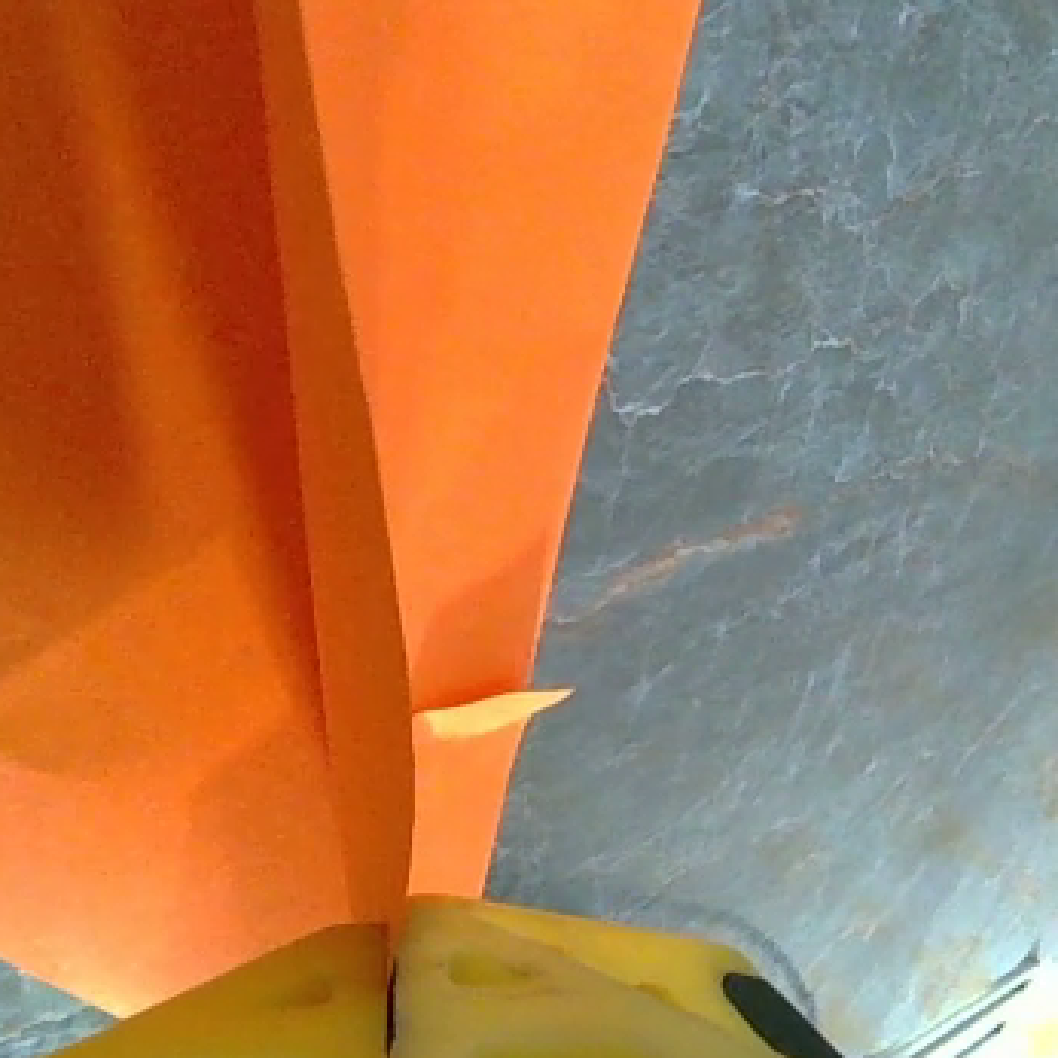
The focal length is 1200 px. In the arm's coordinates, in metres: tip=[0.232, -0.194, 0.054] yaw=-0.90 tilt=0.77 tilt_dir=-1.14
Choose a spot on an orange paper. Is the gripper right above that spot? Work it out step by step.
Orange paper: at (224, 129)
Going straight down, the gripper lands at: (131, 710)
Gap right in the picture ≈ 0.019 m
Gap up in the picture ≈ 0.053 m
Picture right, in the arm's axes = (cos(yaw), sin(yaw)) = (cos(-0.90), sin(-0.90)) = (0.622, -0.783)
Picture up, in the arm's axes = (-sin(yaw), cos(yaw)) = (0.783, 0.622)
Move = gap right · picture right + gap up · picture up = 0.019 · (0.622, -0.783) + 0.053 · (0.783, 0.622) = (0.053, 0.018) m
Target = tip + move = (0.232, -0.194) + (0.053, 0.018) = (0.285, -0.176) m
Length of the move = √(0.053² + 0.018²) = 0.056 m
Lined up (within 0.02 m)? 0.056 ≥ 0.02, so no
